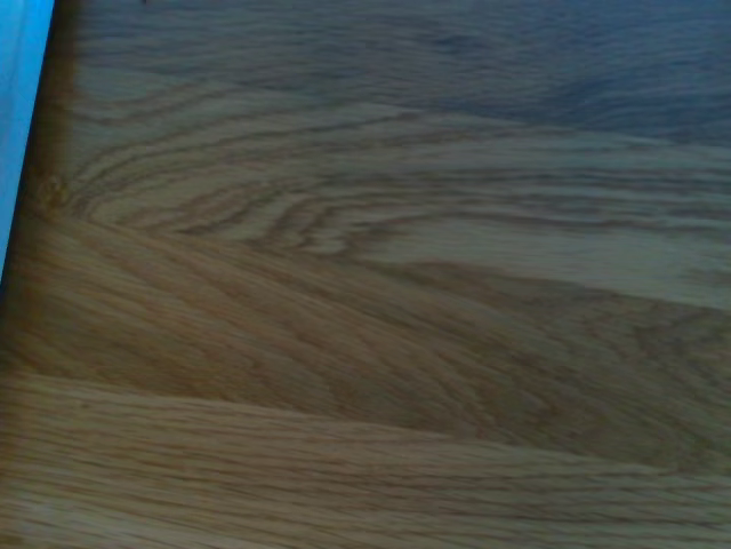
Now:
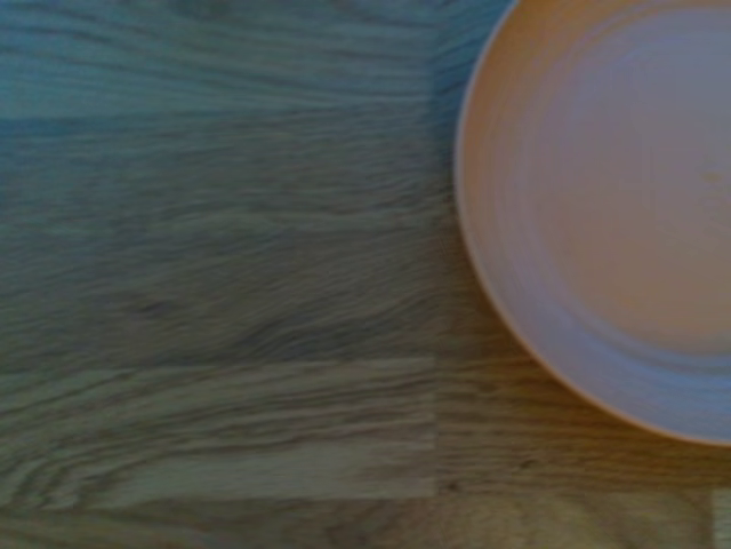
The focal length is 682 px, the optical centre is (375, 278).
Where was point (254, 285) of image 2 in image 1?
[579, 35]
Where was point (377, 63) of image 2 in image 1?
out of view
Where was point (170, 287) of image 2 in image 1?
[477, 21]
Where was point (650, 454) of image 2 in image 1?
out of view
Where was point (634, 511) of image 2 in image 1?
out of view
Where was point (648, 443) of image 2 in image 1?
out of view
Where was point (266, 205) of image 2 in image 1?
out of view
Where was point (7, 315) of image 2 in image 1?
[275, 20]
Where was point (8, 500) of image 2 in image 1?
[255, 237]
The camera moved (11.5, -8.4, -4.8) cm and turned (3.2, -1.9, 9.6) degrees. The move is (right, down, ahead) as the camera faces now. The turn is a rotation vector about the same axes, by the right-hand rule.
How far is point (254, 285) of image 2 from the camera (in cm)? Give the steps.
In image 1: (579, 35)
Lens distortion: small
Without the rotation = (579, 35) rotated by (-3.2, 1.9, -9.6) degrees = (560, 43)
Parallax in x = 560 − 254 = 306 px
Pixels from centre = 560 − 375 = 185 px
Depth = (focal length × move right − pixels from centre × move ahead) ÷ parallax = (682 × 11.5 − 185 × (-4.8)) ÷ 306 = (7843 − (-888)) ÷ 306 = 8731 ÷ 306 = 28.5 cm
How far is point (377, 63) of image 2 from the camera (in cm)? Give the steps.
In image 1: out of view, so can't triangulate
Estimated depth ≈ 29.9 cm
